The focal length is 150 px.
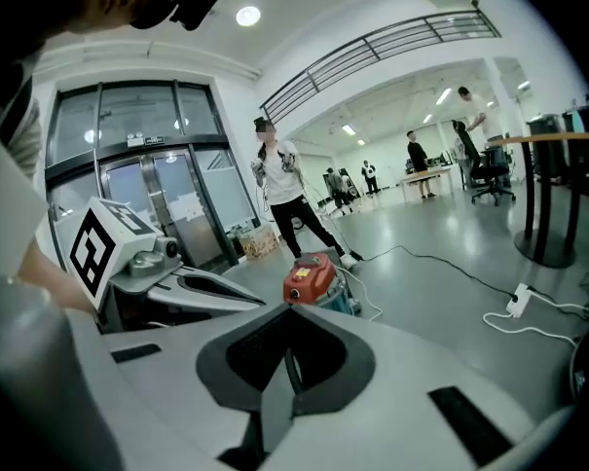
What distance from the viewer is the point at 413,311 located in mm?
639

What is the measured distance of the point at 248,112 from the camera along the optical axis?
121.27 inches

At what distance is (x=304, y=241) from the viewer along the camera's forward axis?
107.60 inches

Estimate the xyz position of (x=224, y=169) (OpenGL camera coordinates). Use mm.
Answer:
(-1528, 1442, -2880)

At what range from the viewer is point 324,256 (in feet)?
2.377

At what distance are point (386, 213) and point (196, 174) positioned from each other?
3.664m

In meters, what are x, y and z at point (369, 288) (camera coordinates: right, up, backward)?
(0.545, -0.385, -0.975)

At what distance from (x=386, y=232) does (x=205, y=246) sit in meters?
2.876

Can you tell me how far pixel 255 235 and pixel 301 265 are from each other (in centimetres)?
210.5

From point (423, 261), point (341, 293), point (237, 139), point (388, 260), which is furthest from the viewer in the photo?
point (237, 139)

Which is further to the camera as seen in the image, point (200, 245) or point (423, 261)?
point (200, 245)

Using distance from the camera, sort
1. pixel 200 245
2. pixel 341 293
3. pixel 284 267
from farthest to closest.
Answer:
1. pixel 200 245
2. pixel 284 267
3. pixel 341 293

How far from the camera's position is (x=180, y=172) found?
213.5 centimetres

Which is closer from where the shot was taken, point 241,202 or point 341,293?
point 341,293

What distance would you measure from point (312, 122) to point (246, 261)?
3.507m

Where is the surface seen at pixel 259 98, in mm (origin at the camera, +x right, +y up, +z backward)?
(-1004, 4023, -3323)

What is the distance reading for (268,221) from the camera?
129.44 inches

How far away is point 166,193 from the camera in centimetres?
193.5

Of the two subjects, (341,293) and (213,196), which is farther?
(213,196)

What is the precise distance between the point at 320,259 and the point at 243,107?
14.237ft

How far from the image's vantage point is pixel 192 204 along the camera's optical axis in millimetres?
2279

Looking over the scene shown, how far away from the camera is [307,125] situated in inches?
121.20

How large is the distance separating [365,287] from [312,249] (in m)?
1.218
